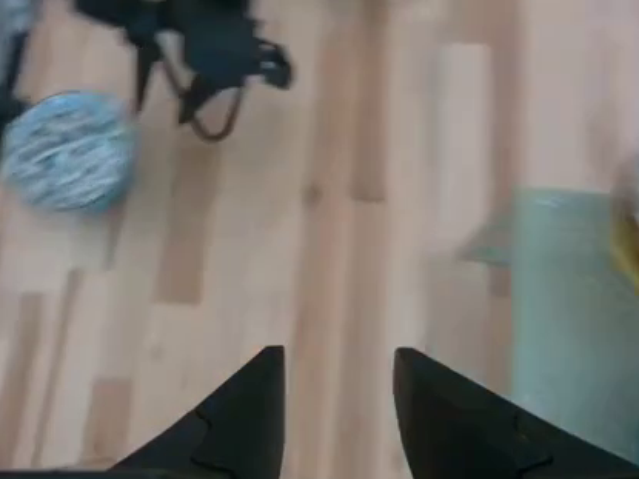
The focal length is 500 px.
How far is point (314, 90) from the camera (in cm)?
51.4
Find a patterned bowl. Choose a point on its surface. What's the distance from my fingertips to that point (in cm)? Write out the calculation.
Where the fingertips would meet: pixel (340, 367), depth ≈ 10.9 cm
Patterned bowl: pixel (68, 144), depth ≈ 49.2 cm
Forward = object depth - fingertip depth = 49.2 - 10.9 = 38.3 cm
Right of the fingertips ≈ -23.2 cm
Down from the fingertips ≈ -15.5 cm
Total distance = √(forward² + right² + down²) = √(38.3² + (-23.2)² + (-15.5)²) = 47.4 cm
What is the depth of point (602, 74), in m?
0.50
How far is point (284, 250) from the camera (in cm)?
47.4
